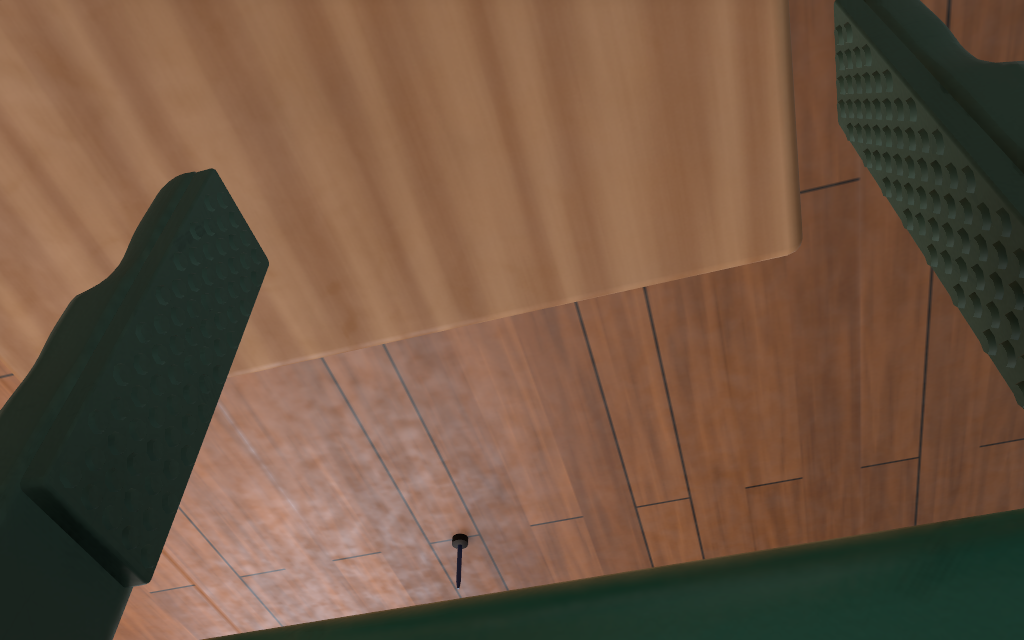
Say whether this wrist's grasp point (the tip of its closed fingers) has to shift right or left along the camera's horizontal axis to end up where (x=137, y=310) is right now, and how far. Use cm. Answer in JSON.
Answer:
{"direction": "left", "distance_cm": 5.4}

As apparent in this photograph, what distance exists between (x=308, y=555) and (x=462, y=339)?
83.5cm

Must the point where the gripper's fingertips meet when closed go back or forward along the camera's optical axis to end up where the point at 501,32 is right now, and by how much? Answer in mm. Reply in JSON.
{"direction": "forward", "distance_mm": 286}

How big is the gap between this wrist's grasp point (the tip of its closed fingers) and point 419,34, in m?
0.314

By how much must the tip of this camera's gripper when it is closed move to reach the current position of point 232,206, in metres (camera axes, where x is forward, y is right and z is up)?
(0.006, -0.052, -0.010)

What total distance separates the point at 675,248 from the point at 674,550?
173.3cm

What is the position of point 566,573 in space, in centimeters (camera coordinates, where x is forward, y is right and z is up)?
(216.5, 14.2, -66.0)

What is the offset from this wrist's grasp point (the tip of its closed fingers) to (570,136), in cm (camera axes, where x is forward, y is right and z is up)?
(32.5, 3.1, 7.3)

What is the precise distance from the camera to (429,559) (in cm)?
211.6

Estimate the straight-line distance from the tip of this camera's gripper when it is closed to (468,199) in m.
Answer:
0.355

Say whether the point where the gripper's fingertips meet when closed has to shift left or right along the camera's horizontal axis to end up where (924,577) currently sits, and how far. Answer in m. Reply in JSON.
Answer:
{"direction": "right", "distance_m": 0.020}

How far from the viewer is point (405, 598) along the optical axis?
7.322 feet

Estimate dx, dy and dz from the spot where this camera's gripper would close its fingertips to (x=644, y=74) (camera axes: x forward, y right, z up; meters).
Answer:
(0.302, 0.069, 0.102)

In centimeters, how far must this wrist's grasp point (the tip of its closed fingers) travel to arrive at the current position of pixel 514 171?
34.4

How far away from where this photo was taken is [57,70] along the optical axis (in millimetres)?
440

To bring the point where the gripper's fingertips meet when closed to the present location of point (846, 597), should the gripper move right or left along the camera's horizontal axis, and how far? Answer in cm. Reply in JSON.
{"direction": "right", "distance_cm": 1.6}

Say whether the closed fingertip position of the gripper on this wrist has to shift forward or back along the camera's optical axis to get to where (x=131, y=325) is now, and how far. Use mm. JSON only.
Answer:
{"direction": "back", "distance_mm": 29}

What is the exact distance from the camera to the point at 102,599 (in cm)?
10.2

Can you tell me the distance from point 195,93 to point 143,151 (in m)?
0.051

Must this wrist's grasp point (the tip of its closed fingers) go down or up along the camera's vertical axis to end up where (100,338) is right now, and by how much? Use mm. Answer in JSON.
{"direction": "down", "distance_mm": 32}
